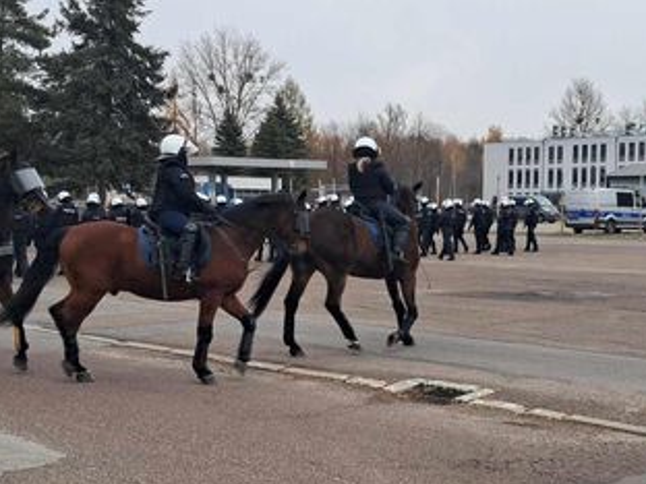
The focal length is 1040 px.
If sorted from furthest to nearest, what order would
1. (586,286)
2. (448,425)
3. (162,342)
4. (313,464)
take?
1. (586,286)
2. (162,342)
3. (448,425)
4. (313,464)

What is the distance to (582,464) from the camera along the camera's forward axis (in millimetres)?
6982

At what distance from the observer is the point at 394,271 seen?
1291cm

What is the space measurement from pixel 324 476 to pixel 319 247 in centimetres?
592

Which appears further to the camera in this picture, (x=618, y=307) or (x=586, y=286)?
(x=586, y=286)

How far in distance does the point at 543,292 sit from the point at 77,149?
35.8 metres

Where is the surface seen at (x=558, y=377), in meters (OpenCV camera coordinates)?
(2.37, 1.37, 10.45)

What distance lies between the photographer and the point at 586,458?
23.4 ft

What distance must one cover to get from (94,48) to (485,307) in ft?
128

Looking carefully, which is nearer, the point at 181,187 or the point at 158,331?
the point at 181,187

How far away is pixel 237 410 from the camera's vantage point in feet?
28.4

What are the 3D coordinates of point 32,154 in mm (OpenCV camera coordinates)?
(-14845, -4500, 54053)

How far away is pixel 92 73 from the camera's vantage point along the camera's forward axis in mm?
51874

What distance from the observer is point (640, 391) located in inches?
380

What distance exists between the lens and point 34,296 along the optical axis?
1059 cm

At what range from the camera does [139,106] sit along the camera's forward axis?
53545 millimetres

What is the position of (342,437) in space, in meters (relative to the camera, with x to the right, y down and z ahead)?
(0.15, 1.44, 7.72)

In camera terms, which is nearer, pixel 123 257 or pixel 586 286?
pixel 123 257

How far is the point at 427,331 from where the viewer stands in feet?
46.7

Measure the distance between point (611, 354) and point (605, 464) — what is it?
5206mm

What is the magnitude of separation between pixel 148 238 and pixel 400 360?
3.21 meters

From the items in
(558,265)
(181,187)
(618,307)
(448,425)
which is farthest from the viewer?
(558,265)

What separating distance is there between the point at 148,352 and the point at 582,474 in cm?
667
